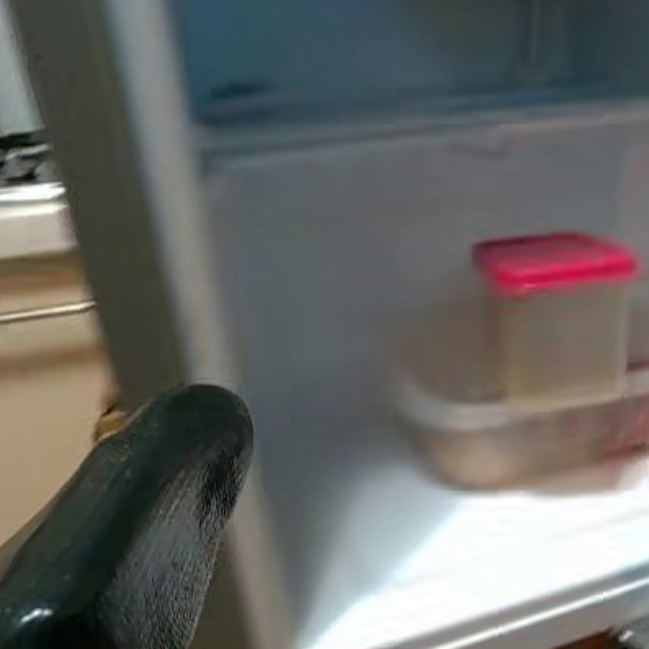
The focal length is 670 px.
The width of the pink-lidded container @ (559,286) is 6.4 cm.
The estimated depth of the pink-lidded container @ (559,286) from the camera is 29.6 cm.
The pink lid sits 30.5 cm from the camera.
